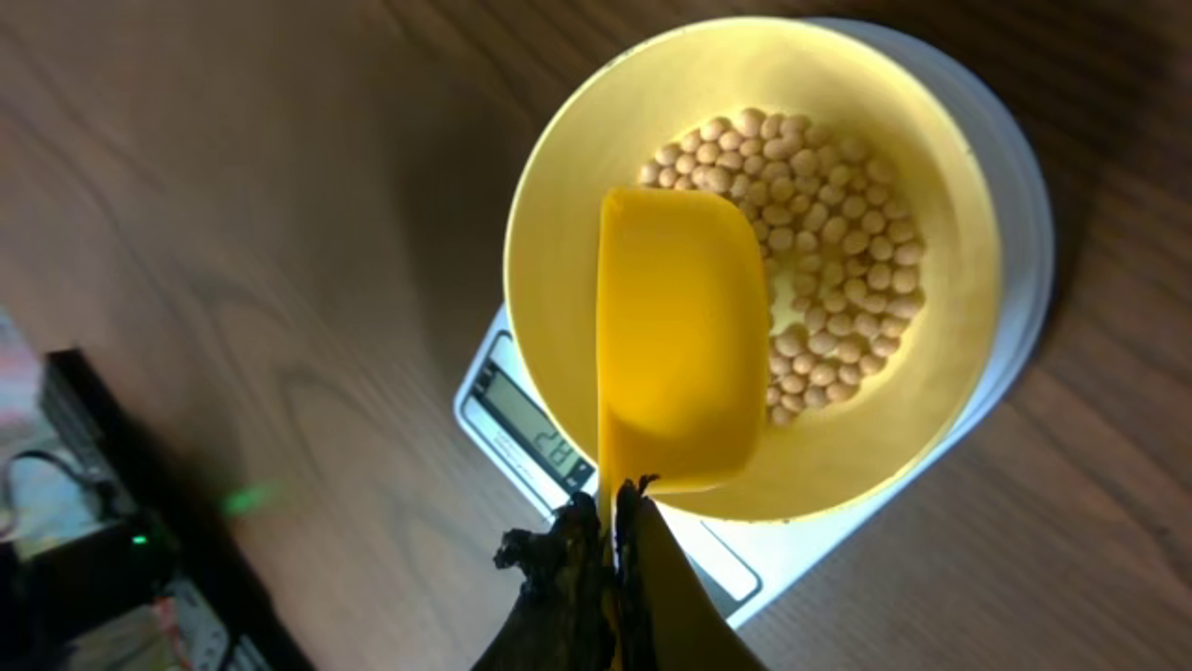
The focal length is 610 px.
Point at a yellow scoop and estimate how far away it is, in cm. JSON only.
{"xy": [680, 282], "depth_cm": 11.2}
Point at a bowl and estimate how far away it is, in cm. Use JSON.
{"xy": [721, 66], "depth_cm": 14.8}
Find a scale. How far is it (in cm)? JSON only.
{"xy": [751, 558], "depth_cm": 21.5}
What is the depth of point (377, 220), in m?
0.31
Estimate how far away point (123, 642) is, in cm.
42.1
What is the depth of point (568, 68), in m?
0.24
